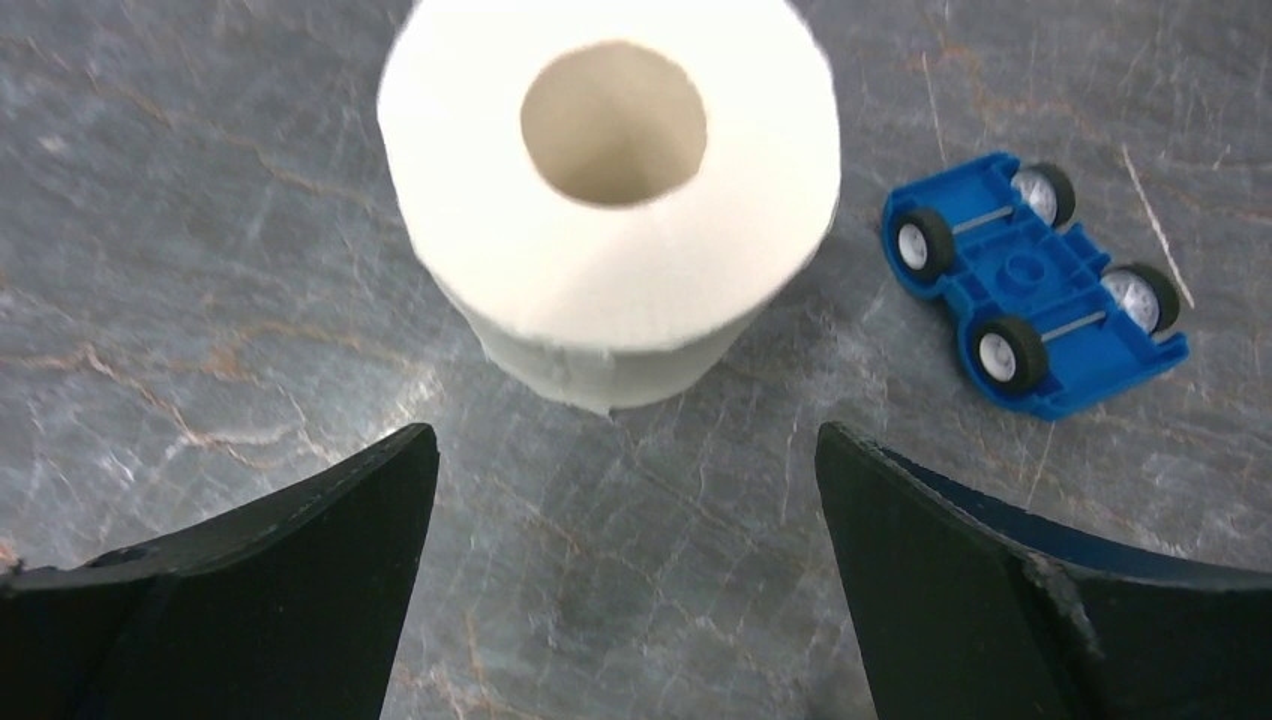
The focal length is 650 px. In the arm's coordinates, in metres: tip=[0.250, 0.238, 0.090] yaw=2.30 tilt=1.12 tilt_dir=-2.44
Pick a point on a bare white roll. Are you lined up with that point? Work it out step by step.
Bare white roll: at (611, 131)
Where the gripper would land if it went straight down: (615, 464)
Offset right in the picture ≈ -0.004 m
Offset up in the picture ≈ 0.073 m
Picture right, in the arm's axes = (cos(yaw), sin(yaw)) = (cos(2.30), sin(2.30)) = (-0.666, 0.746)
Picture up, in the arm's axes = (-sin(yaw), cos(yaw)) = (-0.746, -0.666)
Move = offset right × picture right + offset up × picture up = -0.004 × (-0.666, 0.746) + 0.073 × (-0.746, -0.666) = (-0.052, -0.052) m
Goal = tip + move = (0.250, 0.238) + (-0.052, -0.052) = (0.198, 0.186) m
Length of the move = √((-0.052)² + (-0.052)²) = 0.074 m
Lined up (within 0.02 m)? 0.074 ≥ 0.02, so no
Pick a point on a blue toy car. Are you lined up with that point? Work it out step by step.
Blue toy car: at (1067, 315)
Where the gripper would land if it went straight down: (615, 464)
Offset right in the picture ≈ 0.147 m
Offset up in the picture ≈ 0.046 m
Picture right, in the arm's axes = (cos(yaw), sin(yaw)) = (cos(2.30), sin(2.30)) = (-0.666, 0.746)
Picture up, in the arm's axes = (-sin(yaw), cos(yaw)) = (-0.746, -0.666)
Move = offset right × picture right + offset up × picture up = 0.147 × (-0.666, 0.746) + 0.046 × (-0.746, -0.666) = (-0.132, 0.079) m
Goal = tip + move = (0.250, 0.238) + (-0.132, 0.079) = (0.118, 0.317) m
Length of the move = √((-0.132)² + 0.079²) = 0.154 m
Lined up (within 0.02 m)? 0.154 ≥ 0.02, so no
